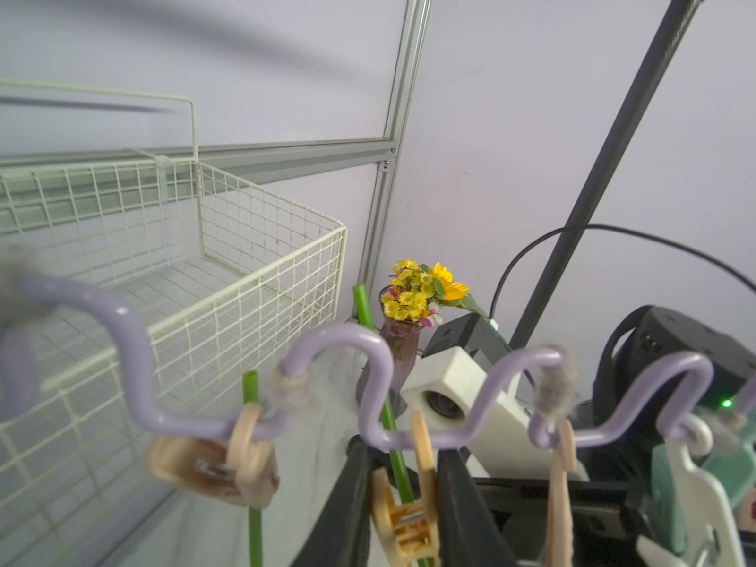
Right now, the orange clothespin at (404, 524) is 1.5 centimetres from the gripper tips.
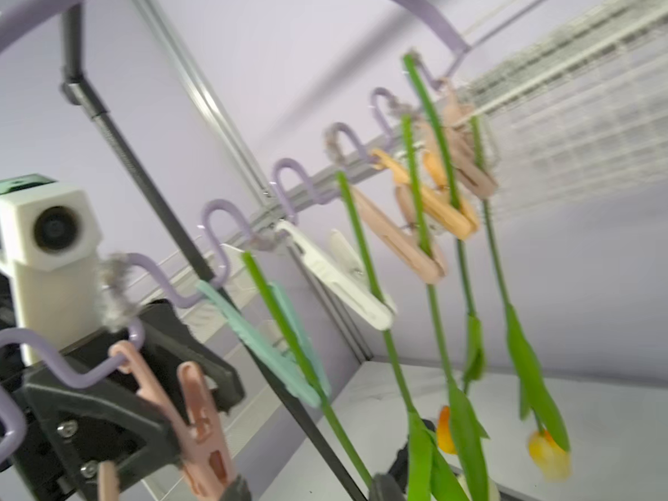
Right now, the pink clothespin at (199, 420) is 8.9 centimetres from the gripper tips.
